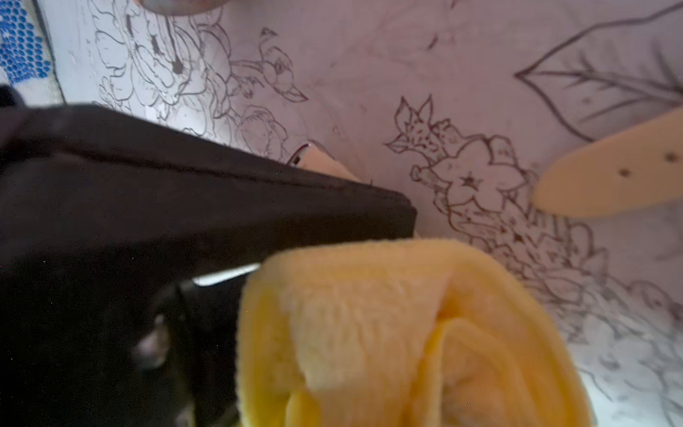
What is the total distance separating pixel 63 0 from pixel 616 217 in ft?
0.848

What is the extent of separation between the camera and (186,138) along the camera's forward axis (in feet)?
0.230

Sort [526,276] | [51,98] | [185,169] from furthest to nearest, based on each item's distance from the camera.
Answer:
[51,98] → [526,276] → [185,169]

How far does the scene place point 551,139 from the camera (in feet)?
0.221

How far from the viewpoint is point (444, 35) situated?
0.071 meters

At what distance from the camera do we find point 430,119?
8.2 cm

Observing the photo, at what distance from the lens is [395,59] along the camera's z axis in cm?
8.1

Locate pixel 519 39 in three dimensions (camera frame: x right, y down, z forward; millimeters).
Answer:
(37, -34, 63)

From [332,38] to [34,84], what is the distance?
258mm

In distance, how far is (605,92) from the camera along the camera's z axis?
0.193ft

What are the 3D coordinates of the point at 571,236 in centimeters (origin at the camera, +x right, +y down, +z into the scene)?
(5.4, 0.5, 7.3)

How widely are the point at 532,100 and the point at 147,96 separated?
170mm

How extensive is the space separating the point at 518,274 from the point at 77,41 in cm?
24.4

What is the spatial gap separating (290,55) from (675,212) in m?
0.103

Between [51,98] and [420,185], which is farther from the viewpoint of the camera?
[51,98]

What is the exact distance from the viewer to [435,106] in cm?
8.0

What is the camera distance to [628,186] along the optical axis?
2.31 inches

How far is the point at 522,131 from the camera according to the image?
0.070 meters

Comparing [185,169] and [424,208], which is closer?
[185,169]

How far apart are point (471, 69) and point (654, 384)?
8.3 cm

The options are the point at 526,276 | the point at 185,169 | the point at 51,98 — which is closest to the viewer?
the point at 185,169

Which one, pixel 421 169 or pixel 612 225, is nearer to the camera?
pixel 612 225

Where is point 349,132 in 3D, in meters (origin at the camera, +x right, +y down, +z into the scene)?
(0.003, -0.024, 0.099)
